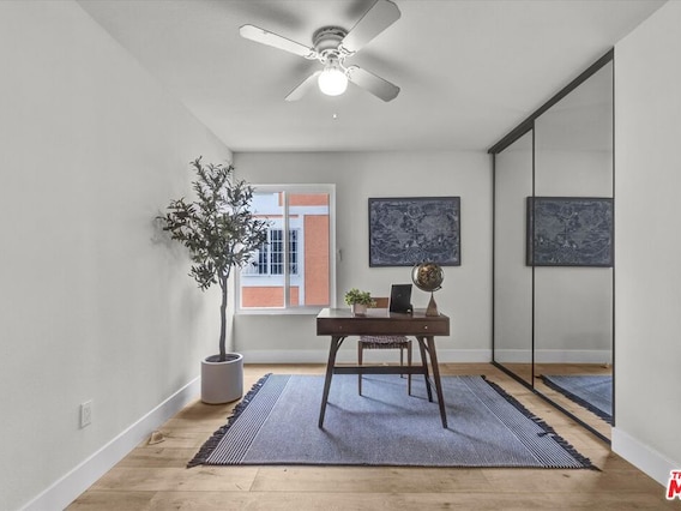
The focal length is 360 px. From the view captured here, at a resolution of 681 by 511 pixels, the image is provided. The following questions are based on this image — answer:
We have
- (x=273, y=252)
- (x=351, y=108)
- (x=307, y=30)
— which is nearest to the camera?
(x=307, y=30)

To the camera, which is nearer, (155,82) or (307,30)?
(307,30)

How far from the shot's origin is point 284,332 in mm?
4238

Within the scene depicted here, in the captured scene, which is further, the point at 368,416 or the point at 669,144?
the point at 368,416

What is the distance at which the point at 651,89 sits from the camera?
6.45 feet

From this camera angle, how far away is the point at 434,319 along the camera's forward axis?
2.52m

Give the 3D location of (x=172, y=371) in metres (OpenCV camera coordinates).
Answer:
(-1.32, 0.91, 2.84)

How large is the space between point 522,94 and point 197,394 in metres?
3.70

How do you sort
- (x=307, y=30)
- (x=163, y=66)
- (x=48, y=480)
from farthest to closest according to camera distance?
(x=163, y=66) > (x=307, y=30) > (x=48, y=480)

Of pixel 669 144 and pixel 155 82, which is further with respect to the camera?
pixel 155 82

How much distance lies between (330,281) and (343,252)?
37cm

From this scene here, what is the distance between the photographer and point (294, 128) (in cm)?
352

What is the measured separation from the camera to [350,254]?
425 centimetres

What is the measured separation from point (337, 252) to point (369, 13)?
280cm

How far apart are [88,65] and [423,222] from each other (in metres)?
3.30

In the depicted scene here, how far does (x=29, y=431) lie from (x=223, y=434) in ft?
3.81

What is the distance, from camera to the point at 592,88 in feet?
8.23

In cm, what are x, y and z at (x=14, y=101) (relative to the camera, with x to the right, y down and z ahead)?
(-137, -65, 153)

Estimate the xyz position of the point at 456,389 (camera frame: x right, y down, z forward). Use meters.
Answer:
(1.05, 1.22, 3.30)

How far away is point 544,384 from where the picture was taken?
3193 millimetres

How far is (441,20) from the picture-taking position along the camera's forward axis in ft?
6.42

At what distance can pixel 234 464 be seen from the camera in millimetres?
2117

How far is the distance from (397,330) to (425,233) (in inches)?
76.3
